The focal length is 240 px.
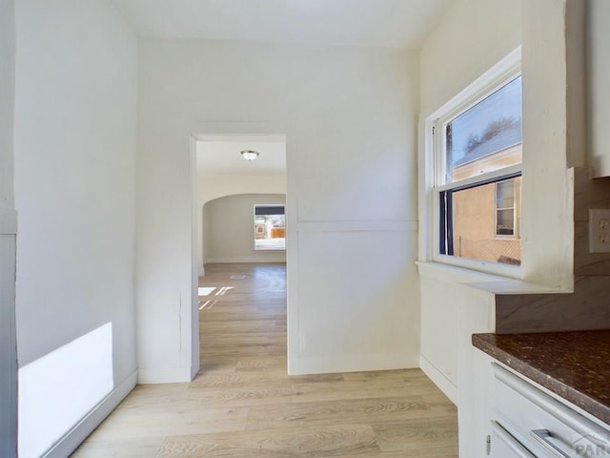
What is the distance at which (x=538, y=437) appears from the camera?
58cm

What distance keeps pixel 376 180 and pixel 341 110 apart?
2.16ft

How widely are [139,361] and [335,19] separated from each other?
298 cm

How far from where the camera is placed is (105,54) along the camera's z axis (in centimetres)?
159

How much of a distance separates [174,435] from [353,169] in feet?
7.10

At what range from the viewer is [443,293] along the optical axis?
1.81m

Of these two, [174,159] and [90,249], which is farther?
[174,159]

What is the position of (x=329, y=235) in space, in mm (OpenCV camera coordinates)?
(204, 52, 2051)

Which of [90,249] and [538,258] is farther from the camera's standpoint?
[90,249]

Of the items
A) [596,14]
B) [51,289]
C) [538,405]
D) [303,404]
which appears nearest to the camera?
[538,405]

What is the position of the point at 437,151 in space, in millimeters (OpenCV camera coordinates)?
(1076, -629, 1980)

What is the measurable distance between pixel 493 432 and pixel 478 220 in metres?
1.26

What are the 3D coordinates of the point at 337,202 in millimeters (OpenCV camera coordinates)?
(276, -220, 2051)

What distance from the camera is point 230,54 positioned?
1.97 meters

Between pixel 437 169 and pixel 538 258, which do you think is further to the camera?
pixel 437 169

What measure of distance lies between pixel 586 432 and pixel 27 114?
2.12m

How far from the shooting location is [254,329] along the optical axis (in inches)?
115

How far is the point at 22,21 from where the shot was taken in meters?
1.07

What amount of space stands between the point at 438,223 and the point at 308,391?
1644 mm

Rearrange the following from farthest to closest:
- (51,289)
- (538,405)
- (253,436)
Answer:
(253,436)
(51,289)
(538,405)

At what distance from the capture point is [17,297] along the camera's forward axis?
1033 mm

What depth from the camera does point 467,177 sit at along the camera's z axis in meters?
1.71

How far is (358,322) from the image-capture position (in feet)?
6.77
